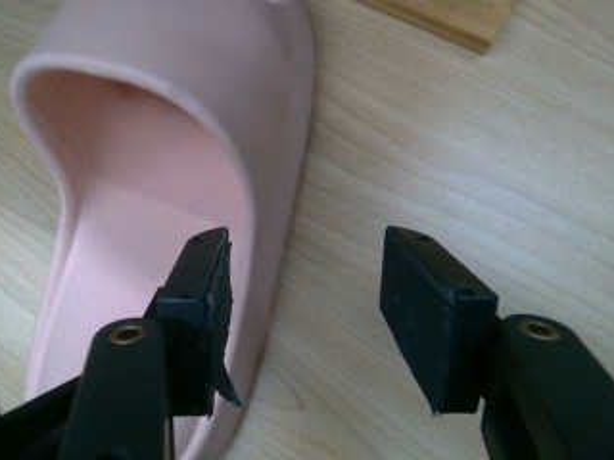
* **nearest pick (the spot at (91, 52), the spot at (311, 102)):** the spot at (91, 52)
* **the spot at (41, 347) camera distance:** 15.4 cm
* **the spot at (453, 376) vs the spot at (221, 190) farther:** the spot at (221, 190)
* **depth at the spot at (495, 146):** 19.9 cm
* **the spot at (344, 39) depth (from camera):** 21.4 cm
